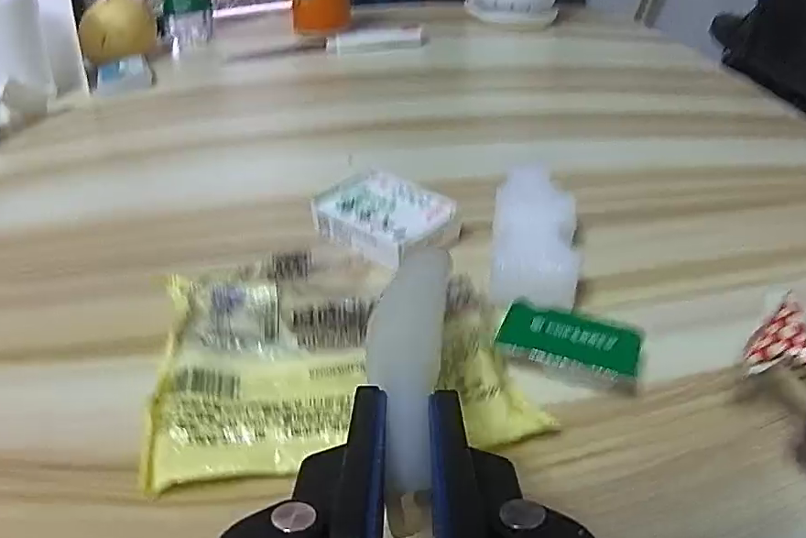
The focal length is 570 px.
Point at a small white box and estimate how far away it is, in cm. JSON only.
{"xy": [386, 217], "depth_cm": 24.0}
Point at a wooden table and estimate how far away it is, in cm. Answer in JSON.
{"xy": [681, 121], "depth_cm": 38.2}
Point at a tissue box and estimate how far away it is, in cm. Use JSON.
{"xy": [40, 48], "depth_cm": 42.8}
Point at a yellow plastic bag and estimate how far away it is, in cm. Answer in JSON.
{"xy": [242, 378], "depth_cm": 18.4}
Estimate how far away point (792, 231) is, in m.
0.262
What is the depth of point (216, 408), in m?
0.169
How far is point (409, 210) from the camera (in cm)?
24.5
